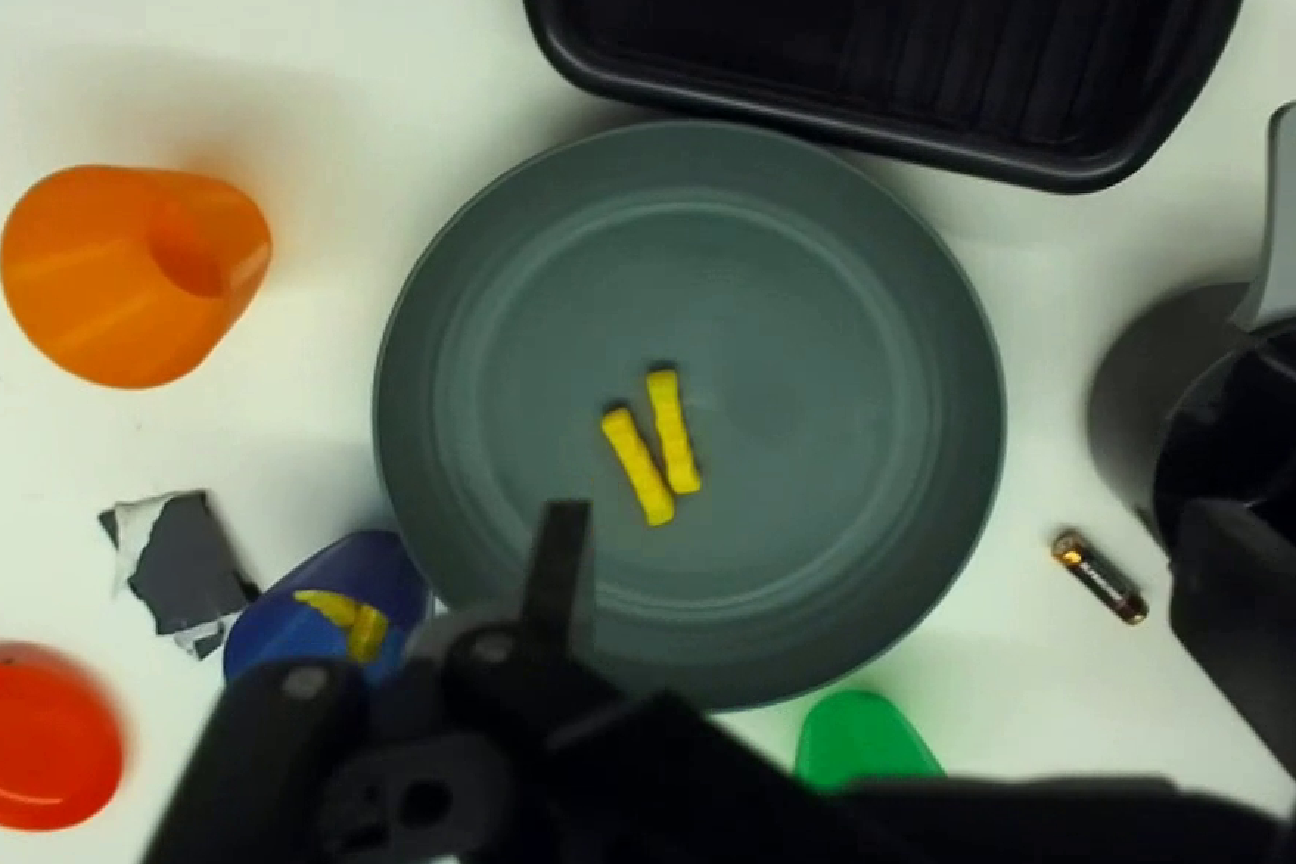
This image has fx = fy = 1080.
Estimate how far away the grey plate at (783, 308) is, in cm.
42.5
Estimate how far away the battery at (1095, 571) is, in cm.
47.3
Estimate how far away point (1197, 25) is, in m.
0.383
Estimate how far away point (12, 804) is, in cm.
51.7
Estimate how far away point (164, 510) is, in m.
0.476
